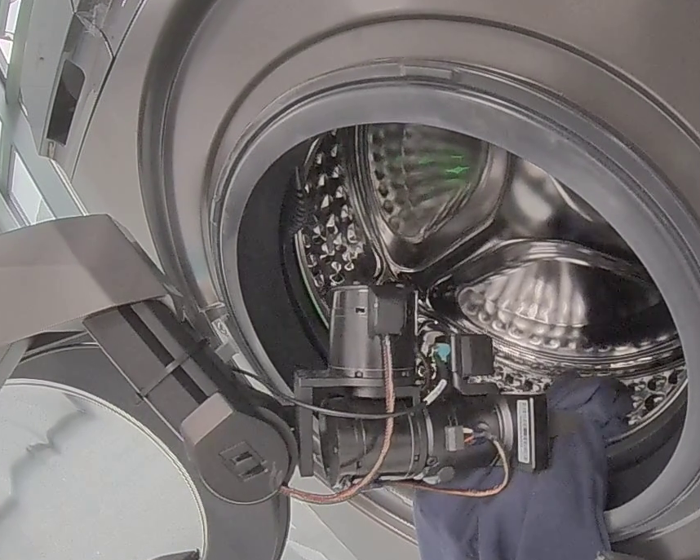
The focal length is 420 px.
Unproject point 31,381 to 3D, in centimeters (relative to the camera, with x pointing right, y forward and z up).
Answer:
(-27.5, 31.0, -7.7)

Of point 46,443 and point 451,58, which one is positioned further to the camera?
point 46,443

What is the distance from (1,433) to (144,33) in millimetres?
327

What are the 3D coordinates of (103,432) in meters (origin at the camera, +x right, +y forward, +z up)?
(-0.214, 0.321, -0.123)

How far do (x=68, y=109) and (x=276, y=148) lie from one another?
23.2cm

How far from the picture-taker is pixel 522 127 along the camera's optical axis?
0.13 meters

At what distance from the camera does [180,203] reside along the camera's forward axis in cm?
29.0

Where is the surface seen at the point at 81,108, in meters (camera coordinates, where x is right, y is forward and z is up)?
(-0.201, 0.285, 0.134)

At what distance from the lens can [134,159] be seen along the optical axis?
285 millimetres

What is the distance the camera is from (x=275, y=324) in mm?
341

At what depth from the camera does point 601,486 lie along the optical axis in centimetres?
20.9

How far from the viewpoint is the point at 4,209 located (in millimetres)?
2986

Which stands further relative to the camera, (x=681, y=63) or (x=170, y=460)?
(x=170, y=460)

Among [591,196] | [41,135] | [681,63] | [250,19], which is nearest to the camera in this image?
[681,63]

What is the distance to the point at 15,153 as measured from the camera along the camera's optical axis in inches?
97.39

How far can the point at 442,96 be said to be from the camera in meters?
0.14

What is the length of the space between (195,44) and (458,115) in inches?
5.65

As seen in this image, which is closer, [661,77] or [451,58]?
[661,77]

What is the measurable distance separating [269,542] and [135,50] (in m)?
0.43

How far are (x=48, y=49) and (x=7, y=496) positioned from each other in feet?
1.23

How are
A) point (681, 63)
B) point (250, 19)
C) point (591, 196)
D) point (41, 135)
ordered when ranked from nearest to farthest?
point (681, 63) → point (591, 196) → point (250, 19) → point (41, 135)

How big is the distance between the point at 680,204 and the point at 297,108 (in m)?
0.15

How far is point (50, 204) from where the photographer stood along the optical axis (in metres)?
2.37
